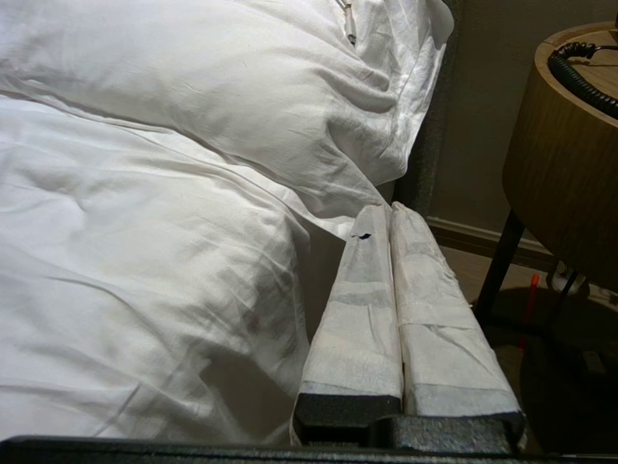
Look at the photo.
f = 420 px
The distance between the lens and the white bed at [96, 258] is 27.1 centimetres.
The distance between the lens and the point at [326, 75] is 36.1 centimetres.
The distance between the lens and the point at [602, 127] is 33.8 centimetres.
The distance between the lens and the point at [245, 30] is 36.7 centimetres.
